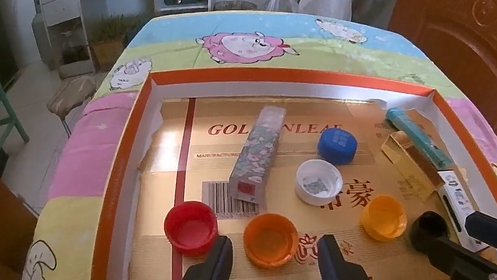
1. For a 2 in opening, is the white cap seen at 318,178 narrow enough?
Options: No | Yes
Yes
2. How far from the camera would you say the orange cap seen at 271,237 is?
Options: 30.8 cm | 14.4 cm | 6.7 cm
14.4 cm
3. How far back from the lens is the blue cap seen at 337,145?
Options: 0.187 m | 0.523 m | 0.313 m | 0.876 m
0.187 m
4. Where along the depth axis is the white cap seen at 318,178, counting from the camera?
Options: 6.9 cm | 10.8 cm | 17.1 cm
17.1 cm
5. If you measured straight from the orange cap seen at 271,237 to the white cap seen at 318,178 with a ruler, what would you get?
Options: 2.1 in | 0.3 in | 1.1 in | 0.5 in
2.1 in
